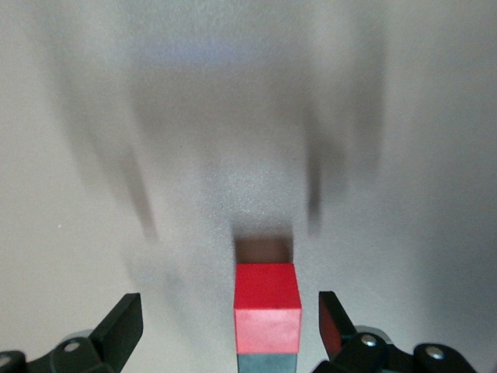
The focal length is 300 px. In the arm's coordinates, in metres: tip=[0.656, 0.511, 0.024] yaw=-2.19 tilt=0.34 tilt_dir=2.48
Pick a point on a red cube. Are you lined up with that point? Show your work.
Red cube: at (266, 318)
Where the gripper would land: (230, 297)
Error right in the image: about 0.019 m
Error up in the image: about 0.001 m
Image right, in the arm's axes = (cos(yaw), sin(yaw)) = (cos(-2.19), sin(-2.19)) = (-0.580, -0.814)
Image up, in the arm's axes = (-sin(yaw), cos(yaw)) = (0.814, -0.580)
Move = error right * image right + error up * image up = 0.019 * (-0.580, -0.814) + 0.001 * (0.814, -0.580) = (-0.010, -0.016) m
New position = tip + move = (0.656, 0.511) + (-0.010, -0.016) = (0.646, 0.495) m
Length of the move = sqrt((-0.010)^2 + (-0.016)^2) = 0.019 m
Lined up (within 0.02 m)? 0.019 < 0.02, so yes
